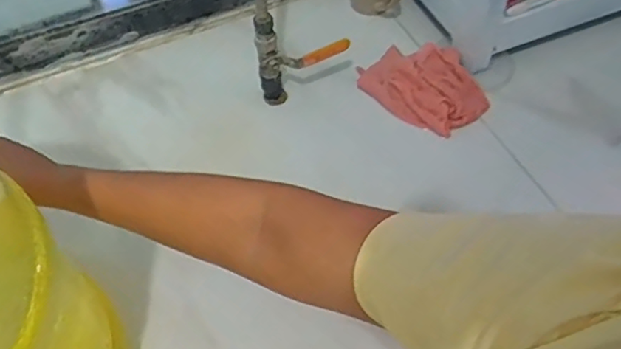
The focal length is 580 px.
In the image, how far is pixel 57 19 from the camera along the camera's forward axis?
73.2 centimetres

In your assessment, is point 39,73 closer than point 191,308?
No

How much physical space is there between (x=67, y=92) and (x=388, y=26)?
1.523ft

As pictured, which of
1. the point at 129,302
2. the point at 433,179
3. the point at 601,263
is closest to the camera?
the point at 601,263

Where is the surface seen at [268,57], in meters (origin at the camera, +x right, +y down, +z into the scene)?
(-0.050, -0.140, 0.681)

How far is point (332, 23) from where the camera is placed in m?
0.84

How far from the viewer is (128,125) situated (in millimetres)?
724

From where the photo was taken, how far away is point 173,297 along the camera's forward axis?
1.958 feet

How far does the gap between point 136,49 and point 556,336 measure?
70.9 cm

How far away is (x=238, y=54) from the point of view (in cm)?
79.8

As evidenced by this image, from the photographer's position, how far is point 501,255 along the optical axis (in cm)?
26.8

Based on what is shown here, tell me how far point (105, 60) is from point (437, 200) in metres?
0.49

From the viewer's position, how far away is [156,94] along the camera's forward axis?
75.4 centimetres

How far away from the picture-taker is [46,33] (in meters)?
0.74

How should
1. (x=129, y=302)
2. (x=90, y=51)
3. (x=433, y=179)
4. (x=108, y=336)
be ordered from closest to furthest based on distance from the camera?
(x=108, y=336) < (x=129, y=302) < (x=433, y=179) < (x=90, y=51)

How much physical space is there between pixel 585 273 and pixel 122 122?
2.014ft

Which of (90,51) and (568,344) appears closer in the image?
(568,344)

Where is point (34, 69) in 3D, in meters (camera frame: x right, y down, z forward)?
(-0.375, -0.142, 0.761)

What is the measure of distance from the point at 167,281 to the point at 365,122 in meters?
0.32

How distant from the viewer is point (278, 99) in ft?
2.51

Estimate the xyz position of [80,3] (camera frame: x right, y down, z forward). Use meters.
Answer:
(-0.300, -0.224, 0.731)

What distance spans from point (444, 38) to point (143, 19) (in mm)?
422

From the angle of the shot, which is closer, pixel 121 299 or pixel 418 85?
pixel 121 299
